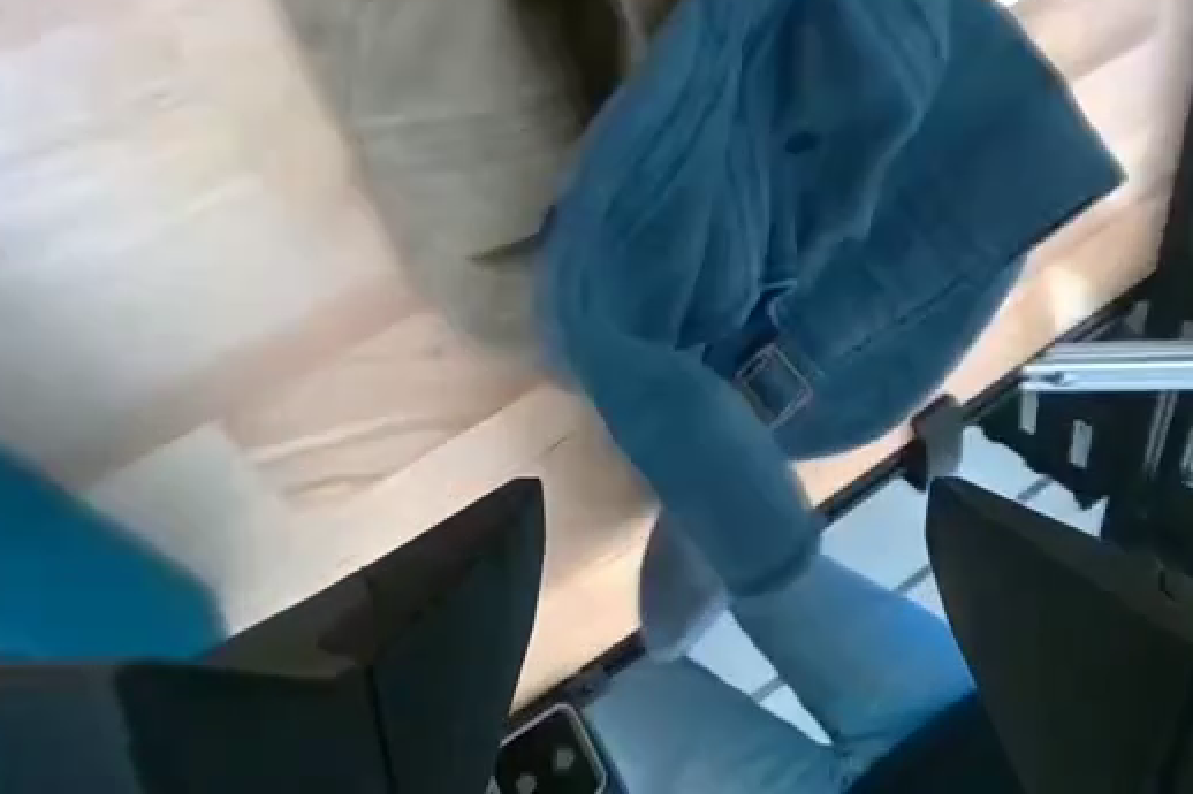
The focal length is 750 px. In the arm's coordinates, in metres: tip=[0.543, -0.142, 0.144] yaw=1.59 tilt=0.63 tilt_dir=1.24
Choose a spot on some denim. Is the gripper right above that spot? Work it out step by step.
Denim: at (844, 150)
Where the gripper would land: (658, 442)
Error right in the image: about 0.102 m
Error up in the image: about 0.020 m
Image right, in the arm's axes = (cos(yaw), sin(yaw)) = (cos(1.59), sin(1.59)) = (-0.019, 1.000)
Image up, in the arm's axes = (-sin(yaw), cos(yaw)) = (-1.000, -0.019)
Move = error right * image right + error up * image up = 0.102 * (-0.019, 1.000) + 0.020 * (-1.000, -0.019) = (-0.022, 0.102) m
Target = tip + move = (0.543, -0.142) + (-0.022, 0.102) = (0.521, -0.040) m
Distance to move = sqrt((-0.022)^2 + 0.102^2) = 0.104 m
Lined up (within 0.02 m)? 0.104 >= 0.02, so no
